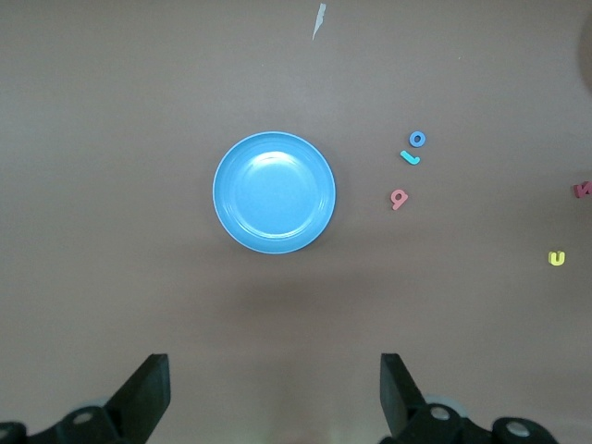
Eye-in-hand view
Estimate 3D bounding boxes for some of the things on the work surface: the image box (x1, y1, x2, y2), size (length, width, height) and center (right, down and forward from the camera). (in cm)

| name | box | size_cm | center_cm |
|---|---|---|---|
| blue plate | [213, 131, 336, 253] | [19.3, 19.3, 1.9] | [-3.6, -4.6, 59.3] |

